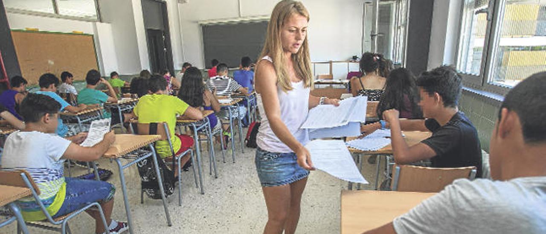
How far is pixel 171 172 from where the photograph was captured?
254 cm

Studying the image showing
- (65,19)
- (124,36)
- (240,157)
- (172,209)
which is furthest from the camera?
(124,36)

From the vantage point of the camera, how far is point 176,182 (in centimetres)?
295

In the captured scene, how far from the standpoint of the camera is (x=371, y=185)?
2756 millimetres

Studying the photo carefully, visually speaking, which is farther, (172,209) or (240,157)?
(240,157)

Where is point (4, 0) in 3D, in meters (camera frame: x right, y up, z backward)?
(-4.46, 1.94, -4.75)

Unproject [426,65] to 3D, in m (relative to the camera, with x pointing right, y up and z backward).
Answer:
(1.90, 0.64, -3.54)

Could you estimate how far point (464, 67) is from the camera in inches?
115

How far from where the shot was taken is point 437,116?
5.12 ft

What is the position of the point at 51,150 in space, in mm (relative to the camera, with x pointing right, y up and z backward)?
(-1229, -188, -1591)

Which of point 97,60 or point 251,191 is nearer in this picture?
point 251,191

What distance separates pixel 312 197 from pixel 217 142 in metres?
2.12

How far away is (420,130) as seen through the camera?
7.07ft

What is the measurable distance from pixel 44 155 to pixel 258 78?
1.35m

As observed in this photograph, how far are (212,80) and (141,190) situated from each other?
229 cm

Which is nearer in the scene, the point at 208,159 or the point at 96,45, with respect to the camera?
the point at 208,159

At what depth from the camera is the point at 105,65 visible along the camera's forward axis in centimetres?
689

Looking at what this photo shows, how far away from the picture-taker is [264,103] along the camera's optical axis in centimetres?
107

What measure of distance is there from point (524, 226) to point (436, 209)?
121mm

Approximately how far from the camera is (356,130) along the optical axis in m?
1.16

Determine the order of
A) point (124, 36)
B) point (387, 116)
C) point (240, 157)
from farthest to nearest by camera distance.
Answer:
1. point (124, 36)
2. point (240, 157)
3. point (387, 116)

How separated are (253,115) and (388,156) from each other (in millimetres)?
3397

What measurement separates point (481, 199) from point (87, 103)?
4.68m
